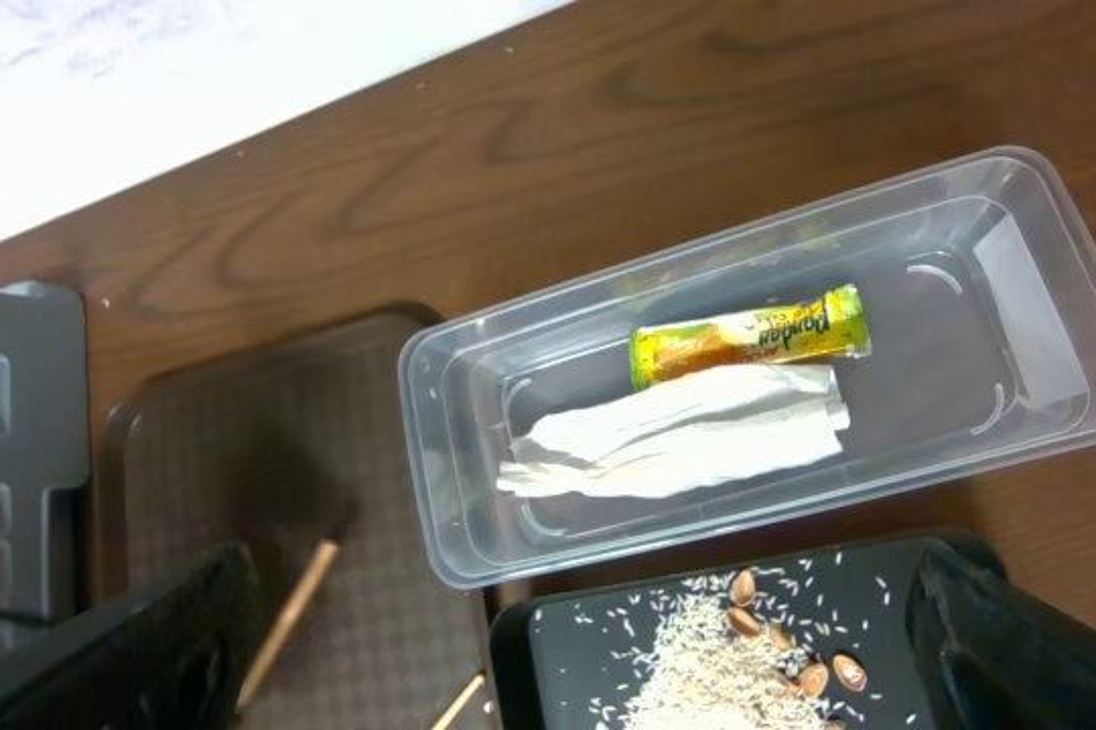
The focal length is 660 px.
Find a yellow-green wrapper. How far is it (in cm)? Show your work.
Location: (816, 327)
Edge pixels: (629, 353), (864, 319)
Apparent size = sqrt((864 - 629)**2 + (353 - 319)**2) = 237 px
Physical size ~ 13.1 cm
Distance = focal length * physical size / apparent size = 660 * 13.1 / 237 = 36.5 cm
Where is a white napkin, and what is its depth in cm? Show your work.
Location: (735, 422)
Edge pixels: (500, 475), (838, 398)
Apparent size = sqrt((838 - 500)**2 + (475 - 398)**2) = 347 px
Physical size ~ 19.4 cm
Distance = focal length * physical size / apparent size = 660 * 19.4 / 347 = 36.9 cm
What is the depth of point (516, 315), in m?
0.367
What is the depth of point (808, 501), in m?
0.358
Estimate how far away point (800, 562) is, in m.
0.366
